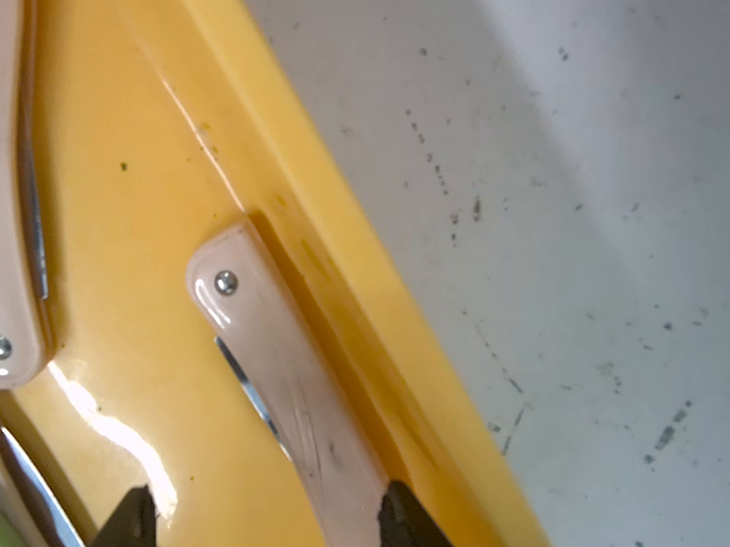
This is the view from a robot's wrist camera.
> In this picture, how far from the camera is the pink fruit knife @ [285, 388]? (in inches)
The pink fruit knife @ [285, 388] appears at a camera distance of 4.6 in.
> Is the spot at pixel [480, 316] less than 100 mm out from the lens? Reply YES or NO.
NO
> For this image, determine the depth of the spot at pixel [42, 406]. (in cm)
Looking through the camera, the spot at pixel [42, 406] is about 11.2 cm away.
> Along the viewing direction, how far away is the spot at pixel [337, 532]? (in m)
From where the picture was taken, the spot at pixel [337, 532] is about 0.127 m away.
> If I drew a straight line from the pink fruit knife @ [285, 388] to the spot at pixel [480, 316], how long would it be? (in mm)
The Euclidean distance from the pink fruit knife @ [285, 388] to the spot at pixel [480, 316] measures 55 mm.
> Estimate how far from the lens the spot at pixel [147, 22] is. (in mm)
The spot at pixel [147, 22] appears at a camera distance of 99 mm.
